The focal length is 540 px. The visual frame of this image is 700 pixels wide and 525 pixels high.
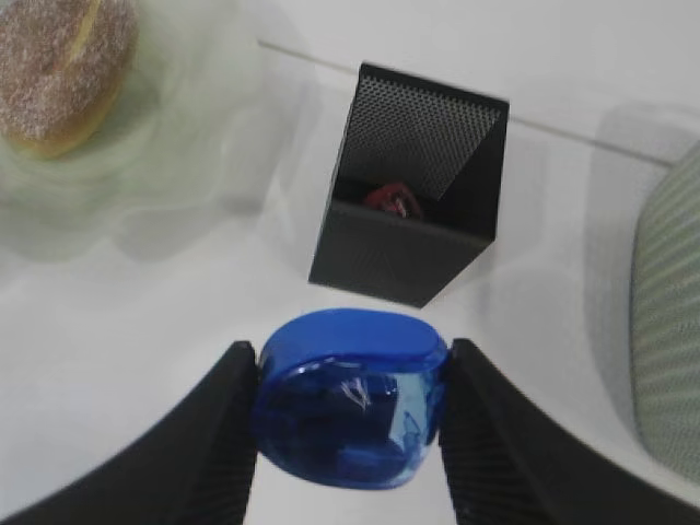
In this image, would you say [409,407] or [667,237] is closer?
[409,407]

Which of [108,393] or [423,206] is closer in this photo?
[108,393]

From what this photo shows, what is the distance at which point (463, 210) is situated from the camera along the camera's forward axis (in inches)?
10.86

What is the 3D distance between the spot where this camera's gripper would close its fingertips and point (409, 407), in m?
0.019

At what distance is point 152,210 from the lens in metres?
0.319

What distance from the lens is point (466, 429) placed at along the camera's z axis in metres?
0.095

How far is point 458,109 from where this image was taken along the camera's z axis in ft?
0.851

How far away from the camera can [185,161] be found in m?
0.317

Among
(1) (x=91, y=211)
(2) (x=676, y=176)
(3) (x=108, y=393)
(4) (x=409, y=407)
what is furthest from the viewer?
(2) (x=676, y=176)

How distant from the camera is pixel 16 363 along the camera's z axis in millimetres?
277

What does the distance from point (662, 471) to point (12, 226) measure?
1.220 feet

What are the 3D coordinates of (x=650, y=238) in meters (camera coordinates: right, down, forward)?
(0.185, -0.002, 0.335)

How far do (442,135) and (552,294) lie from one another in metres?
0.134

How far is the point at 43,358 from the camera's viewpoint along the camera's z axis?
0.921ft

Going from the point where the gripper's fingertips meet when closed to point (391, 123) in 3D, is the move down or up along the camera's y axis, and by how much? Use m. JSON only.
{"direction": "up", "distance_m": 0.087}

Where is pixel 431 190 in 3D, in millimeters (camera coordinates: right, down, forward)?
(48, -31, 328)

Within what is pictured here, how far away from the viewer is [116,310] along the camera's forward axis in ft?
0.968

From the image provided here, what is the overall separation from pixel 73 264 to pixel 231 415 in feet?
0.819

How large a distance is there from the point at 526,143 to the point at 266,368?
31.7 cm

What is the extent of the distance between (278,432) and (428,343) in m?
0.036

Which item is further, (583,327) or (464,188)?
(583,327)

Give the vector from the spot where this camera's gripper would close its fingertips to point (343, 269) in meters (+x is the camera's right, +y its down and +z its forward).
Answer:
(-0.003, -0.010, 0.166)

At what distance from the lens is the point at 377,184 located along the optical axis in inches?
13.06

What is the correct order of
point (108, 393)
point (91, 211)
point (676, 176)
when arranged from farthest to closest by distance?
point (676, 176)
point (91, 211)
point (108, 393)

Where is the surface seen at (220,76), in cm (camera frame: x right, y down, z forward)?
(-8.0, -10.1, 32.7)

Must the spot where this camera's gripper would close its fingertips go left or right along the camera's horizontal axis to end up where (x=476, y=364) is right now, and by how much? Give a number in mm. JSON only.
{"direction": "right", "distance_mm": 25}

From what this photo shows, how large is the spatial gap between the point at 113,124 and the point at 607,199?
32.7 cm
